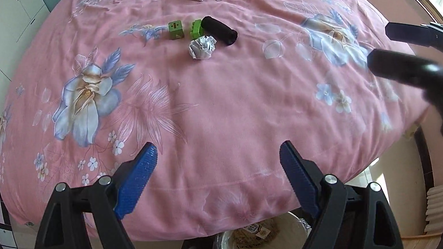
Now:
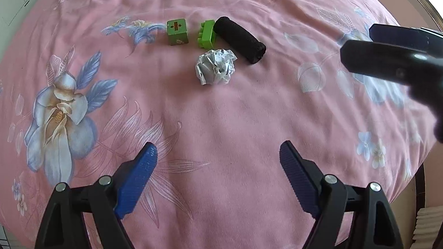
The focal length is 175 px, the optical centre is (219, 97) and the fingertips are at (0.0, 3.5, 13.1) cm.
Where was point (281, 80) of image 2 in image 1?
[249, 53]
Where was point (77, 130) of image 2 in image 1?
[104, 98]
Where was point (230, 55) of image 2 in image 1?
[210, 38]
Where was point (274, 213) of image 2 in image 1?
[248, 137]
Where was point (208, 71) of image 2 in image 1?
[197, 49]
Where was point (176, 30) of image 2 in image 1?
[175, 28]
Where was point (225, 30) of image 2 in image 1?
[208, 25]
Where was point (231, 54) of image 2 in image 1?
[211, 38]
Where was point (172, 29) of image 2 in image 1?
[172, 28]
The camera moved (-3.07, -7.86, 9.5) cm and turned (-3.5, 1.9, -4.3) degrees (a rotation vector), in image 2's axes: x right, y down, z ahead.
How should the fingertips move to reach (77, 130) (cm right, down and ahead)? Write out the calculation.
Same point in image 1: (104, 98)
Lens distortion: too large to triangulate
Depth by eye: about 18.2 cm
Right of the camera: about -20.0 cm
Down from the camera: about 4.6 cm
From the fingertips = (right, down, depth) - fingertips = (-20.0, 4.6, 18.2) - (0.0, 3.5, 13.1) = (-20.0, 1.1, 5.1) cm
Would closing now pinch that exact spot? no
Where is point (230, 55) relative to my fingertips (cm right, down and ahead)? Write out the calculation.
Same point in image 1: (210, 38)
Lens distortion: too large to triangulate
Depth by eye: about 21.3 cm
Right of the camera = (x - centre x) * depth / focal length = (230 - 219) * 21.3 / 175 = 1.3 cm
Down from the camera = (y - centre y) * depth / focal length = (55 - 97) * 21.3 / 175 = -5.1 cm
From the fingertips = (right, down, depth) - fingertips = (1.3, -5.1, 21.3) - (0.0, 3.5, 13.1) = (1.3, -8.6, 8.2) cm
Would closing now pinch that exact spot? no
